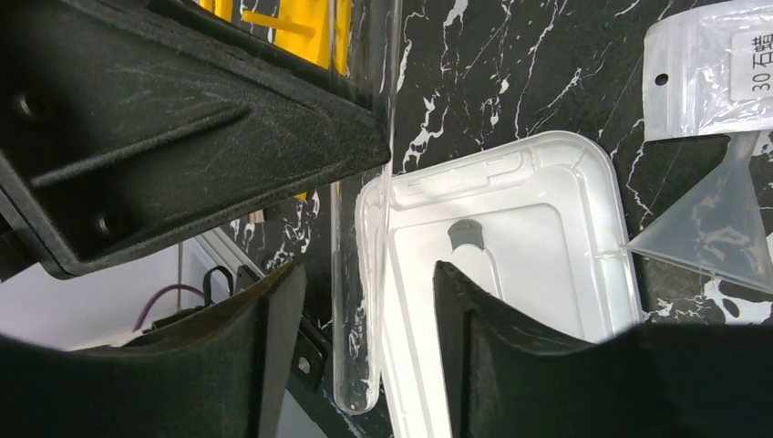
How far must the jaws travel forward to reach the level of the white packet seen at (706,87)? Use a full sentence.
Looking down the gripper's axis, the fingertips are behind the white packet seen at (706,87) by 8.2 centimeters.
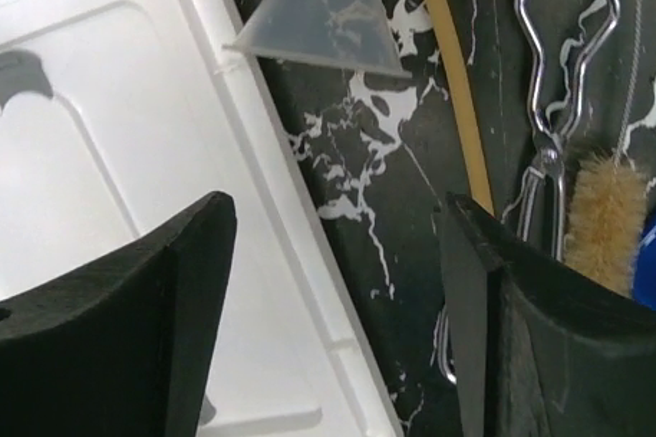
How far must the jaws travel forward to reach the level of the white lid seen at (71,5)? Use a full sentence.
Looking down the gripper's axis, the fingertips are behind the white lid seen at (71,5) by 11.4 centimeters.
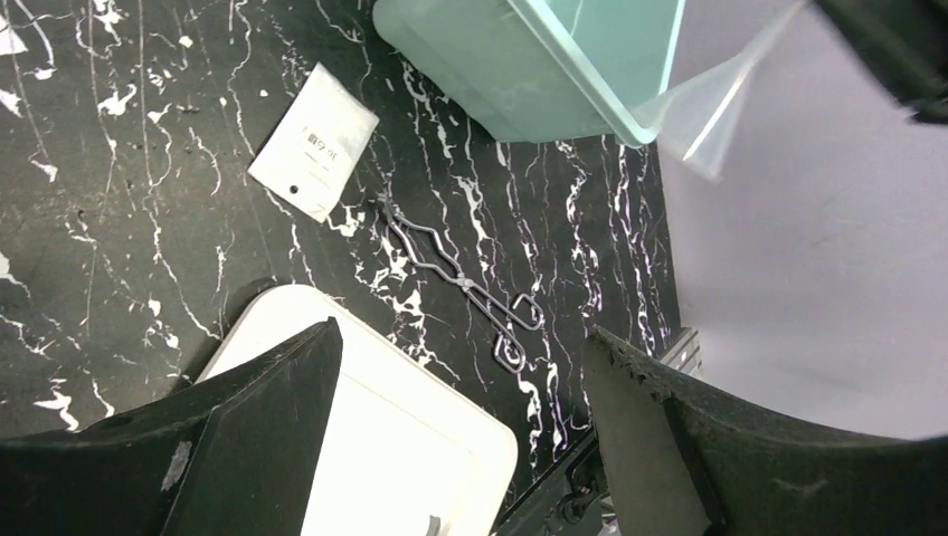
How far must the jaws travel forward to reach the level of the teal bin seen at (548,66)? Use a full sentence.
Looking down the gripper's axis, the fingertips are behind the teal bin seen at (548,66) by 22.1 centimeters.
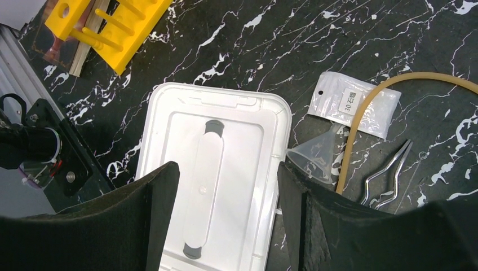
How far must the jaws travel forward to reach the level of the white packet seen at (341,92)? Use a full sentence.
Looking down the gripper's axis, the fingertips are behind the white packet seen at (341,92) by 14.8 centimeters.
